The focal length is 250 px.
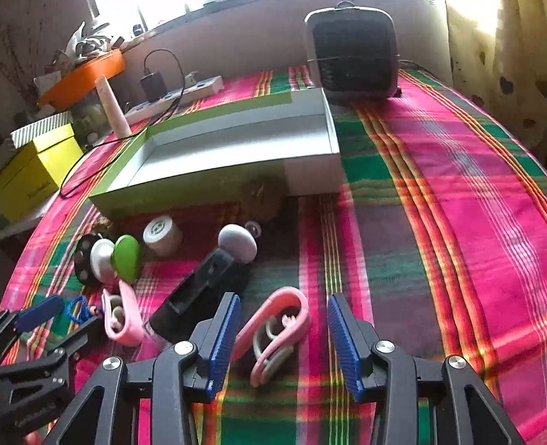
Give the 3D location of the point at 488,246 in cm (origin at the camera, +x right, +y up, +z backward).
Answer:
(14.4, -1.4, -12.1)

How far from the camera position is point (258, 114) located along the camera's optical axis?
0.285m

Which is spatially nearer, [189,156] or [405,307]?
[405,307]

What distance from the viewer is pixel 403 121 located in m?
0.245

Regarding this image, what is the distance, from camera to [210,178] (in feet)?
0.599

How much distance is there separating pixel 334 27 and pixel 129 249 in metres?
0.319

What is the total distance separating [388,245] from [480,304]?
0.071 m

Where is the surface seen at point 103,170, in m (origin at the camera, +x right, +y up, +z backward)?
(-0.283, 0.091, -0.342)

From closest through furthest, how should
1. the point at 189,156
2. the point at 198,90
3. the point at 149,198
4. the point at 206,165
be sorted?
the point at 149,198 → the point at 206,165 → the point at 189,156 → the point at 198,90

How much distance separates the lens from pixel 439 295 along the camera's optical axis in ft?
0.368

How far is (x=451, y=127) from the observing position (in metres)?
0.225

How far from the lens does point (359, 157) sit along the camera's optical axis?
0.209m

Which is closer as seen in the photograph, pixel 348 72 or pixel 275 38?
pixel 348 72

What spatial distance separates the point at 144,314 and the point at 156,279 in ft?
0.093

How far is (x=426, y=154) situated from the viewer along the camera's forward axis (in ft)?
0.641

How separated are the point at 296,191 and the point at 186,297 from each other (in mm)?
109

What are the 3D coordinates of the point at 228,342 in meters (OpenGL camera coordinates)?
(-0.018, -0.046, -0.088)

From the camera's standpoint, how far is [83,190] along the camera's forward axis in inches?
12.51

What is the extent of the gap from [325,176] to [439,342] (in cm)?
13.0

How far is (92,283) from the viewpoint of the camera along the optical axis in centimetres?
16.8

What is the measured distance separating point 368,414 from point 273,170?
159 mm

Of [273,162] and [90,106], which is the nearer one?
[273,162]

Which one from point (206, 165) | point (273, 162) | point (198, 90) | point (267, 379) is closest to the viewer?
point (267, 379)
